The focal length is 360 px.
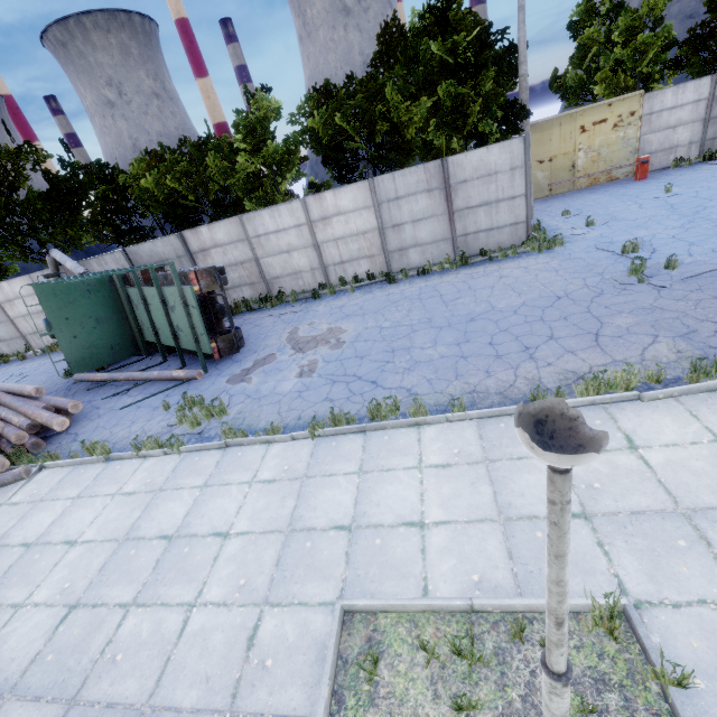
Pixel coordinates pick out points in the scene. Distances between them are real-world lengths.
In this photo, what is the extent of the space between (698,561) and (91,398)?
14.6 m

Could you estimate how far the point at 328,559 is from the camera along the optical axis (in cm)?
474

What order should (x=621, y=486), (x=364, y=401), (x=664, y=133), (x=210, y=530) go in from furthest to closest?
(x=664, y=133)
(x=364, y=401)
(x=210, y=530)
(x=621, y=486)

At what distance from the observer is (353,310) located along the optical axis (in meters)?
12.6

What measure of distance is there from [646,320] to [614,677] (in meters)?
6.91

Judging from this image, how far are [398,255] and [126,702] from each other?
558 inches

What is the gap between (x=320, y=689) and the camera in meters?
3.45

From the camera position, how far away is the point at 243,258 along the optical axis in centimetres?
1563

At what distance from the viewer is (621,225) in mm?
13180

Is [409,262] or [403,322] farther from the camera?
[409,262]

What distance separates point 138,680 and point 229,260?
14512 mm

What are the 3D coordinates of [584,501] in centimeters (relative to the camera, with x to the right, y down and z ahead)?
(286, 181, 455)

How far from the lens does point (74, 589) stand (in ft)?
17.6

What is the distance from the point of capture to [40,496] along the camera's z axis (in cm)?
763

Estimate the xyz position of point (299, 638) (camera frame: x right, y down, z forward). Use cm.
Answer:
(-66, 313, 402)

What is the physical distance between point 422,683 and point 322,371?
6.69 meters

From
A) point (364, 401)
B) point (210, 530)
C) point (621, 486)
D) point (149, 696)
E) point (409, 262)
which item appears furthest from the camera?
point (409, 262)

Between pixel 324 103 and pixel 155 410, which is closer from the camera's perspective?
pixel 155 410

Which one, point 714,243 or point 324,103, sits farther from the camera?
point 324,103

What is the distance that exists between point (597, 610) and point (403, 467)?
2936 millimetres

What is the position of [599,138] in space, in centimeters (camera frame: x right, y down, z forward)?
(1275, -1163, 1894)

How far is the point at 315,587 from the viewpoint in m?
4.46

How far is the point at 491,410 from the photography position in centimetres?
621
